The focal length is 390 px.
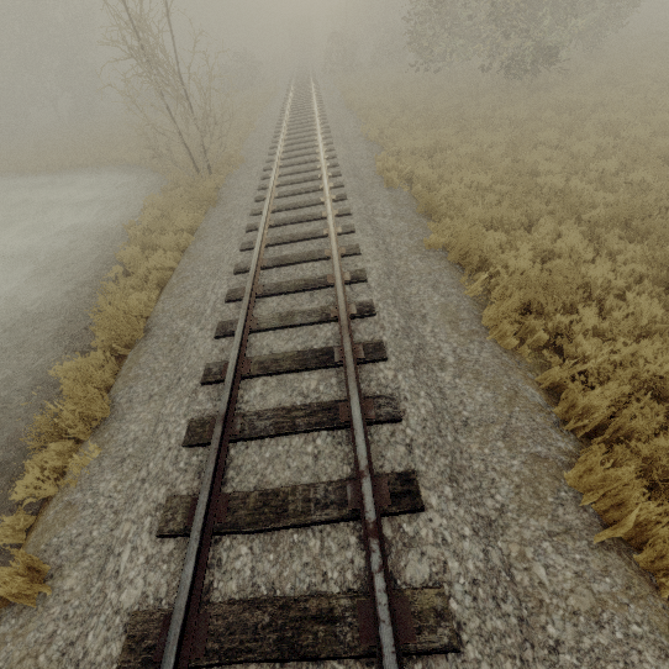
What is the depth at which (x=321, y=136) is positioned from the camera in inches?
606

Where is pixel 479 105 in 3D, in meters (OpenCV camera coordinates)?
(6.39, -10.21, 17.68)

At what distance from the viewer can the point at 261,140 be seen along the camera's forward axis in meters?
17.7

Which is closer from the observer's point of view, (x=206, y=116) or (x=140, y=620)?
(x=140, y=620)

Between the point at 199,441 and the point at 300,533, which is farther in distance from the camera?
the point at 199,441

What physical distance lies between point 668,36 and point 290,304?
1133 inches

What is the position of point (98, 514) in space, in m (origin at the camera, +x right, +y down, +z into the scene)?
(-2.53, 1.91, 4.13)

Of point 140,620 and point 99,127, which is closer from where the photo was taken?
point 140,620

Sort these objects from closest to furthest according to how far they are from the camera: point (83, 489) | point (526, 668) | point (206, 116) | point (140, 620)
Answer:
point (526, 668) → point (140, 620) → point (83, 489) → point (206, 116)

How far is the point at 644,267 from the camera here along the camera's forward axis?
21.2 feet

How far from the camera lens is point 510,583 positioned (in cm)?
325

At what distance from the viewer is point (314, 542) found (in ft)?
11.6

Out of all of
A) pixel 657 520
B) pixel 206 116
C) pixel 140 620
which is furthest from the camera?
pixel 206 116

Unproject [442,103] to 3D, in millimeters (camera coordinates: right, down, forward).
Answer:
(4942, -10739, 18297)

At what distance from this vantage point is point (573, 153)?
11.4 m

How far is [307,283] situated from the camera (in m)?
6.84

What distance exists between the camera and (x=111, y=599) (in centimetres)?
336

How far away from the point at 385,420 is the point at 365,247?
4.25 meters

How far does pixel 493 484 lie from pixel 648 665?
1.45 metres

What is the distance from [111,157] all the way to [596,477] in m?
26.2

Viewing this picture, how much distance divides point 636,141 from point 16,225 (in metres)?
21.4

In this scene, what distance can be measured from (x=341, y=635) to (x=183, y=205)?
40.3 ft

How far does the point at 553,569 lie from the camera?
3307 mm
